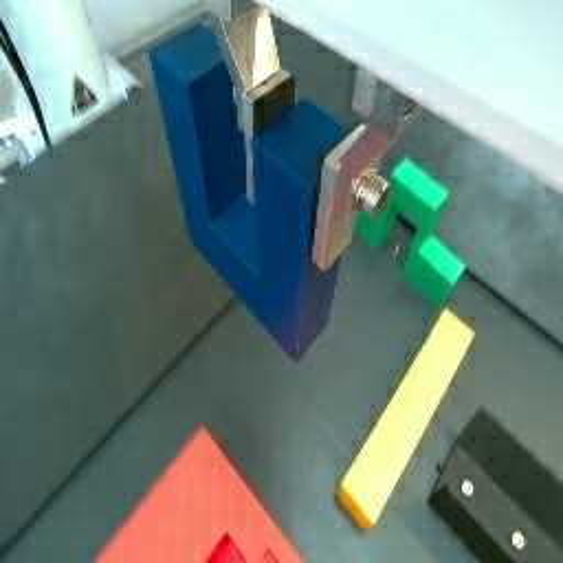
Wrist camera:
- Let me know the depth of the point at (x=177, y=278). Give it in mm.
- Roughly 392 millimeters from the viewpoint.
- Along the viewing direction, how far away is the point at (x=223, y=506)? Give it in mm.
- It's roughly 287 millimeters from the lens.
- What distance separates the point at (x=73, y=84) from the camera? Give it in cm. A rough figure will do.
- Approximately 42 centimeters.
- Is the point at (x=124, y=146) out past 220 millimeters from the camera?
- yes
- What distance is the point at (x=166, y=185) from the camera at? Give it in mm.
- Depth: 379 millimeters.
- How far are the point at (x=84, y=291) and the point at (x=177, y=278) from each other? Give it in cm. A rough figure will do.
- approx 9 centimeters
